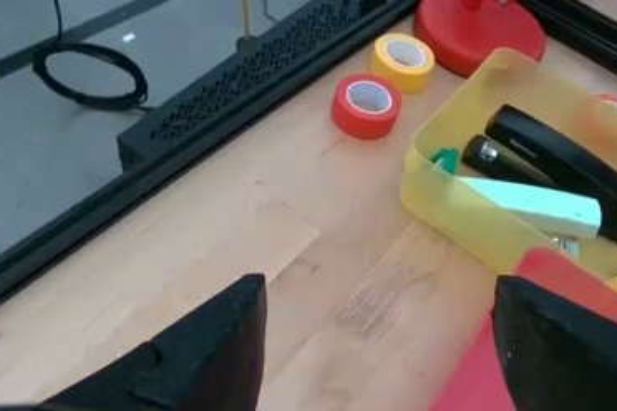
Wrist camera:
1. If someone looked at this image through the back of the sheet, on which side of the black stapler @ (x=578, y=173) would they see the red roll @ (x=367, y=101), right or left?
Right
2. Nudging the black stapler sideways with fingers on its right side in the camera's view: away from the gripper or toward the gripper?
Toward the gripper
